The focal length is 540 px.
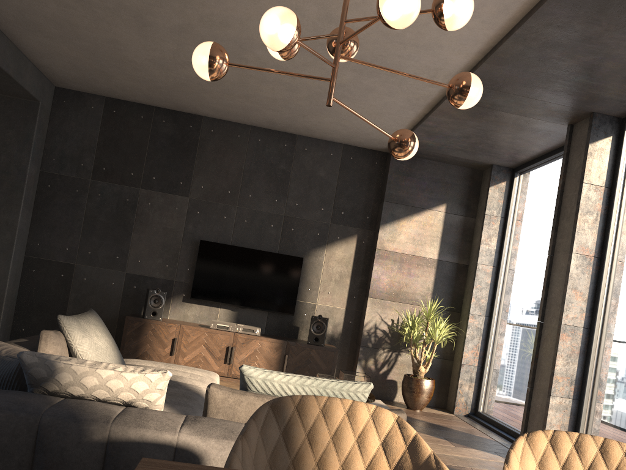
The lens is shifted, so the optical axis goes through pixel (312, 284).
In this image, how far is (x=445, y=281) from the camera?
22.0 ft

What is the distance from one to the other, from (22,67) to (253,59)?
2.59 metres

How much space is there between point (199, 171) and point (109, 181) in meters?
1.07

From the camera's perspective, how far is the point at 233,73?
511 centimetres

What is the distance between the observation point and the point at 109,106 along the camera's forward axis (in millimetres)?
6459

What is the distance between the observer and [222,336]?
19.9 feet

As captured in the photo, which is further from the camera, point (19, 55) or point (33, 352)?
point (19, 55)

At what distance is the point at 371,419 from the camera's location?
4.39ft

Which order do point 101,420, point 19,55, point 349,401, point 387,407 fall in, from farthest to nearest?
point 19,55 → point 387,407 → point 101,420 → point 349,401

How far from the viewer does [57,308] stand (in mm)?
6374

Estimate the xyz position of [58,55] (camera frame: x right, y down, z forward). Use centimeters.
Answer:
(-254, -229, 540)

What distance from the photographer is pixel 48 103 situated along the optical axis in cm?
630

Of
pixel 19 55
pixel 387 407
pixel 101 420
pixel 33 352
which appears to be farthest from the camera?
pixel 19 55

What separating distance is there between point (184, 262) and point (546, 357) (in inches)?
163

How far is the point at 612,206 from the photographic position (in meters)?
4.49

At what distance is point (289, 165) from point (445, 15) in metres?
4.36

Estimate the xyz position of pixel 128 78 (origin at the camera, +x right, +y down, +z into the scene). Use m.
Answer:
(-1.95, -2.18, 5.71)

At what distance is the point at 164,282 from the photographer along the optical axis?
6.51 metres

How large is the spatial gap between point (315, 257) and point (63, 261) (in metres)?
3.01

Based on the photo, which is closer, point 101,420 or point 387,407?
point 101,420

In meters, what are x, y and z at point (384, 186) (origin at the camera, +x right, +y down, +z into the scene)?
(0.89, -1.23, 6.75)

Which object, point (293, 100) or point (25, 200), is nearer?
point (293, 100)

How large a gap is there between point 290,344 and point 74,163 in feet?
11.0
